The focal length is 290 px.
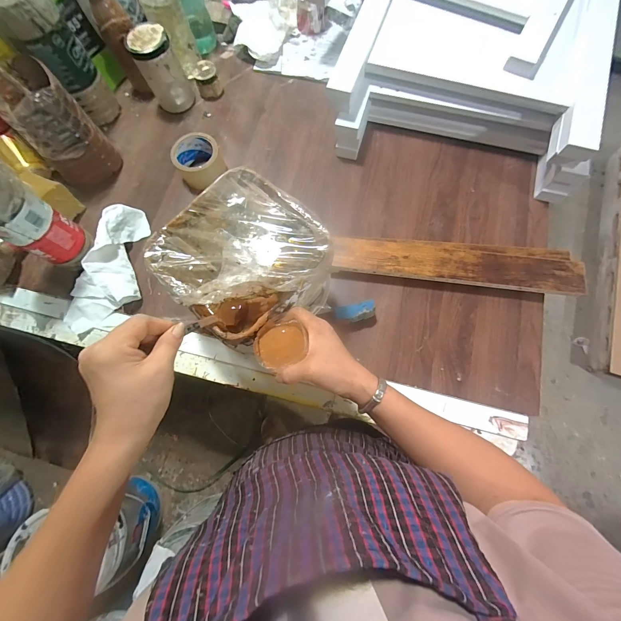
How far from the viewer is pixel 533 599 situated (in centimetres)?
16.9

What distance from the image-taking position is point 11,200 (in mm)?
414

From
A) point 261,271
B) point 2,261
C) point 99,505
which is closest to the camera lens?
point 99,505

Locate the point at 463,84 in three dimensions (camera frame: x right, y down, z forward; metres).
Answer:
(0.297, -0.440, 0.571)

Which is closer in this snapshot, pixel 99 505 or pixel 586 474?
pixel 99 505

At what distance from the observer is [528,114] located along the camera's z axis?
0.565 meters

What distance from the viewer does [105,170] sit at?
64.8 cm

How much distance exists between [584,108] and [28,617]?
0.930 m

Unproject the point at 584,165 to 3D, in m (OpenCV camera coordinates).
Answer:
(0.483, -0.256, 0.518)

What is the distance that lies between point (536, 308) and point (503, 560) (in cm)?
48.1

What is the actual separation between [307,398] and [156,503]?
118.6 cm

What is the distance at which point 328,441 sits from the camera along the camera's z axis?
0.403m

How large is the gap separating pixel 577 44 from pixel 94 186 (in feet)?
3.354

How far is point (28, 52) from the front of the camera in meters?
0.531

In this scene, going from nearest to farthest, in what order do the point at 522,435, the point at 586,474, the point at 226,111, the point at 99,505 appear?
the point at 99,505 < the point at 522,435 < the point at 226,111 < the point at 586,474

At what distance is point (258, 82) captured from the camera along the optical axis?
70.8cm

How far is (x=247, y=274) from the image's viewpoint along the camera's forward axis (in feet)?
1.086

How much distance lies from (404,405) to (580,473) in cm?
161.1

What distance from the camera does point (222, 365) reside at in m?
0.540

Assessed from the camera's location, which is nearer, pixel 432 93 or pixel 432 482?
pixel 432 482

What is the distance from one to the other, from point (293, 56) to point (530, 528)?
0.963m

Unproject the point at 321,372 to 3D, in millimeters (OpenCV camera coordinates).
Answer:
(12, 69, 325)

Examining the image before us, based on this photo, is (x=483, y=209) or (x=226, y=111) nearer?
(x=483, y=209)
